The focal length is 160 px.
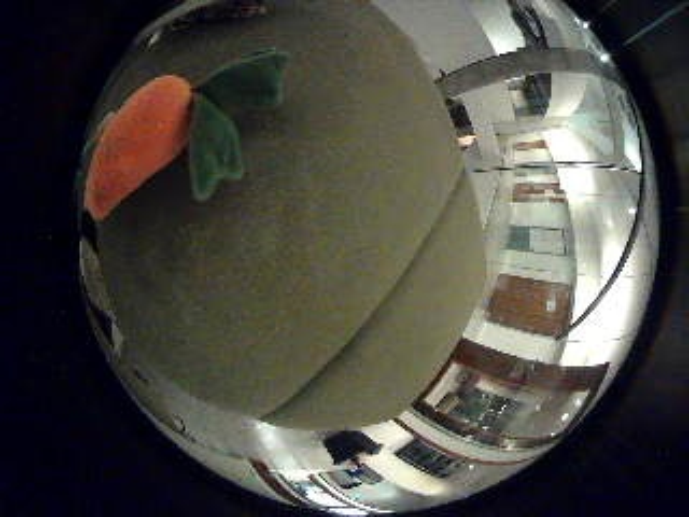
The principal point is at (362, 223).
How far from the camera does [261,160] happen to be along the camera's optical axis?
11.9 cm

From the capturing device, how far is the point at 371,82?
18.4 cm

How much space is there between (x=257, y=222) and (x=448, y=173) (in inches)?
13.89

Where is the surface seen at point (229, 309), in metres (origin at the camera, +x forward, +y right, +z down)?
(0.103, -0.120, 0.082)

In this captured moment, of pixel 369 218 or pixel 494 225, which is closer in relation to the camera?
pixel 369 218

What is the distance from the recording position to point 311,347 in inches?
5.88

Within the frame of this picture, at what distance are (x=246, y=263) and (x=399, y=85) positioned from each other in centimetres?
32.6

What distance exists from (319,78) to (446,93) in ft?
16.216

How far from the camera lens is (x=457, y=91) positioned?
9.775 ft

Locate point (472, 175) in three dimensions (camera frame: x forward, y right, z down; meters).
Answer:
(3.312, 2.655, -1.022)

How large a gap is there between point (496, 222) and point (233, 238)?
325.2 cm

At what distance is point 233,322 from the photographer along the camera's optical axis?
0.342 feet

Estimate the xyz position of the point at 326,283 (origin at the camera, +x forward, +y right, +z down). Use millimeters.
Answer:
(160, -38, 69)

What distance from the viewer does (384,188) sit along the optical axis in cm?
20.2

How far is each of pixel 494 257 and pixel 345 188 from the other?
2.799 meters

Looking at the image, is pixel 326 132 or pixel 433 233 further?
pixel 433 233

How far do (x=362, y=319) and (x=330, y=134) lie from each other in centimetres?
22.9

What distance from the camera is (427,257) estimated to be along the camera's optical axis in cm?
26.9

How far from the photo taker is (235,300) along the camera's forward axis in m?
0.108

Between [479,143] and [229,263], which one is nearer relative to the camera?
[229,263]

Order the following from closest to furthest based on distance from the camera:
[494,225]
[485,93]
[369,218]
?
1. [369,218]
2. [494,225]
3. [485,93]

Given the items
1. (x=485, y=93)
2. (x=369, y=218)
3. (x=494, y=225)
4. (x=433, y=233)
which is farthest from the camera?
(x=485, y=93)

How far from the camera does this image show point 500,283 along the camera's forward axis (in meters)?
2.119
